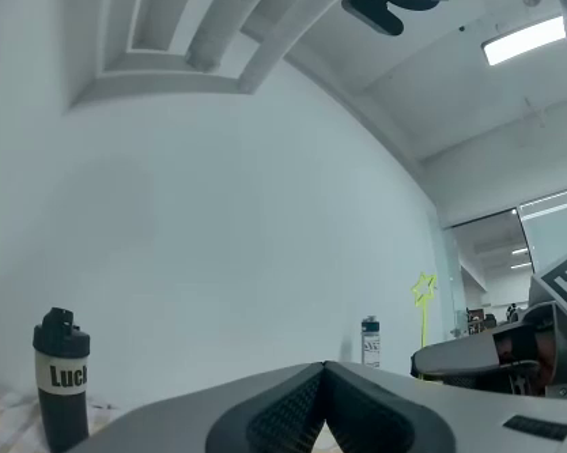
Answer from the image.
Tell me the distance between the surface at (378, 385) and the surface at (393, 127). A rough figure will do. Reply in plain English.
The direct distance between the surface at (378, 385) and the surface at (393, 127) works out to 3.0 m.
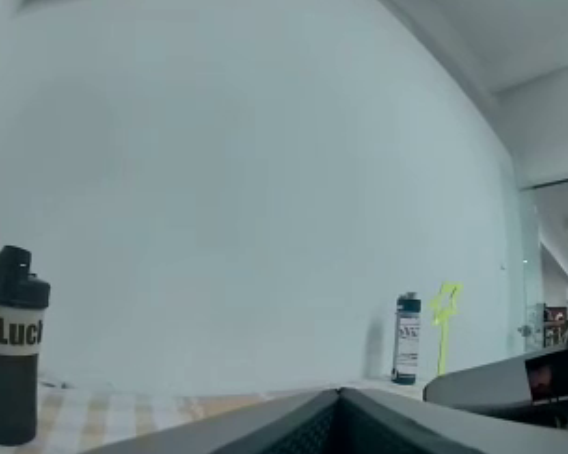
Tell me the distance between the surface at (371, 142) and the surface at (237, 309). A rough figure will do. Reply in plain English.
The direct distance between the surface at (371, 142) and the surface at (237, 309) works out to 0.7 m.
